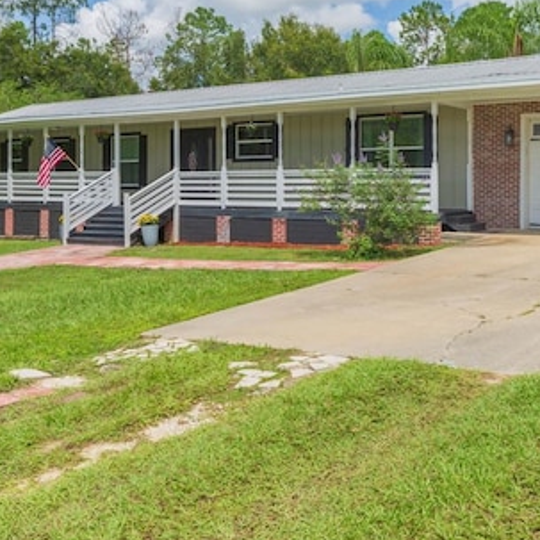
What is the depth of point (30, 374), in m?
4.781
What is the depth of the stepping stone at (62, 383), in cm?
457.8
